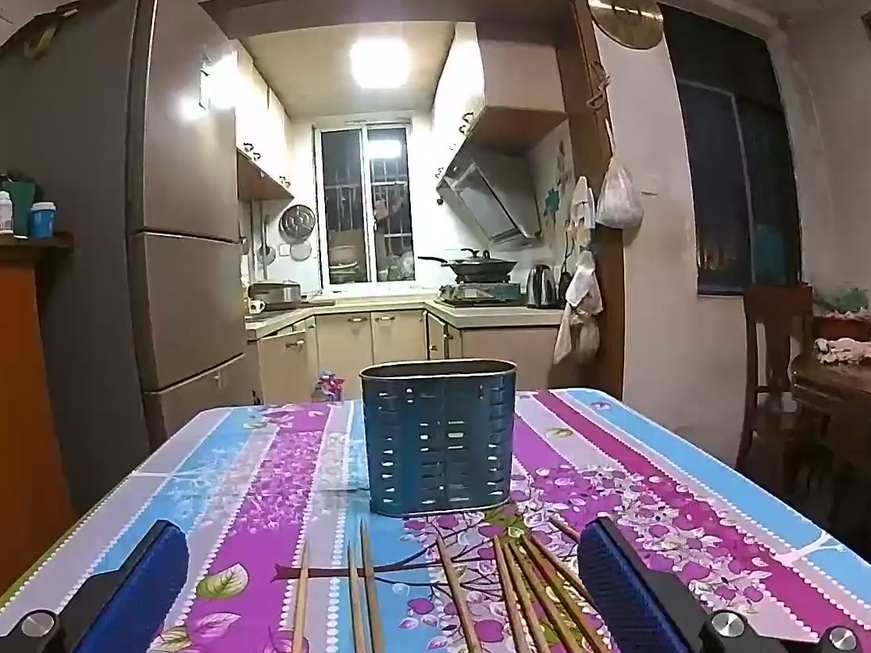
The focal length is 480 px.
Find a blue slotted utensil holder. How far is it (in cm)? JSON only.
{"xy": [436, 418], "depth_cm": 44.3}
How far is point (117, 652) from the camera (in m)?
0.072
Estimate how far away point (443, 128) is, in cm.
278.6
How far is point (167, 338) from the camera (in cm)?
99.9
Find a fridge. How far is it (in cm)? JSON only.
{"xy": [101, 112], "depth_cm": 84.9}
